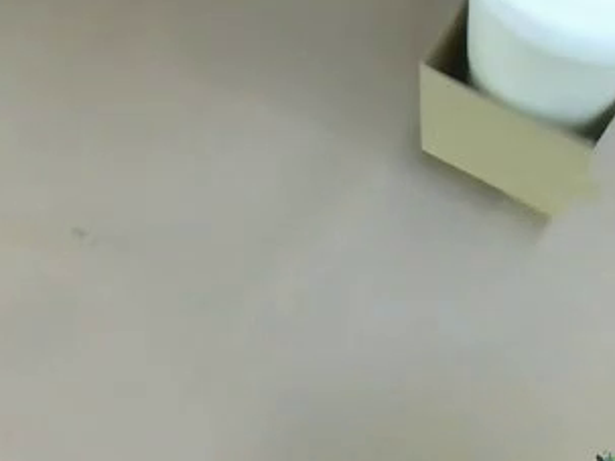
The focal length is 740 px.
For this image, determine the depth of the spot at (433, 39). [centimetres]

42.7 centimetres

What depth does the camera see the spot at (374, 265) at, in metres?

0.415 metres

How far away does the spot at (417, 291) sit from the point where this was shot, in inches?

16.2 inches

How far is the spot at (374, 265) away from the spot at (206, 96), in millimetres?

144 millimetres

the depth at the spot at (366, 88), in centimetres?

42.9 centimetres

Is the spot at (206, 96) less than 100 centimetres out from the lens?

yes

